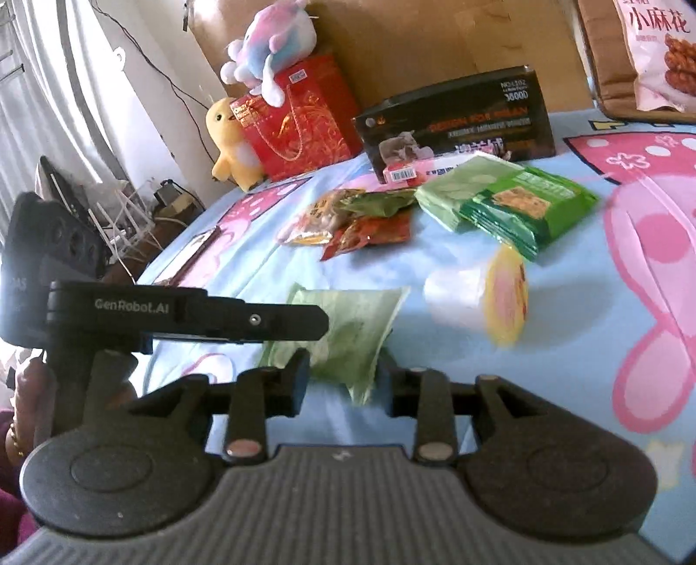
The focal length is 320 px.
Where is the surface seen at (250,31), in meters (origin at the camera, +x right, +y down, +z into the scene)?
(-0.154, -0.423, 0.413)

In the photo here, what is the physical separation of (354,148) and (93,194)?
71.8 cm

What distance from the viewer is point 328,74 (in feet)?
1.566

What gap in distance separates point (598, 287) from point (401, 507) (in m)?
0.152

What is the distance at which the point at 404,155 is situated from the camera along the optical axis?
318 mm

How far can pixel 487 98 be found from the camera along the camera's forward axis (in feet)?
0.780

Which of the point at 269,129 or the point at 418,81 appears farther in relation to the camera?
the point at 269,129

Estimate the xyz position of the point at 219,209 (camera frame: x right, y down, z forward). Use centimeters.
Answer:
(-25.7, -15.0, 64.1)

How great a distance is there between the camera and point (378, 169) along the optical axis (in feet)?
1.129

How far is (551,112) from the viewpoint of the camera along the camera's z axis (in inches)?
13.99

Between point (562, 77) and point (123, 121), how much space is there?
1.083 m

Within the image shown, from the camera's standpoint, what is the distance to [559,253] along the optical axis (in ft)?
0.515

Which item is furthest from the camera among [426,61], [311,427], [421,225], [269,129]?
[269,129]

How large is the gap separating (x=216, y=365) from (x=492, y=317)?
199 millimetres

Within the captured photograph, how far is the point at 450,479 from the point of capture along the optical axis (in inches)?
1.88

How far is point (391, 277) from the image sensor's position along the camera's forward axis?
214 mm

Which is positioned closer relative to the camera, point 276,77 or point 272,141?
point 276,77

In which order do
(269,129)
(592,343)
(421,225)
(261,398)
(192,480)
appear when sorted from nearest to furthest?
(192,480)
(261,398)
(592,343)
(421,225)
(269,129)

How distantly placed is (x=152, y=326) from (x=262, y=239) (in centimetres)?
27.7

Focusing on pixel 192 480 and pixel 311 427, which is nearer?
pixel 192 480

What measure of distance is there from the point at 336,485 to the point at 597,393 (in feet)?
0.378

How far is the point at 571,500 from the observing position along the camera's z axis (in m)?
0.034

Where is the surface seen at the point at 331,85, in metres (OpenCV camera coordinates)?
(-0.016, -0.336, 0.485)
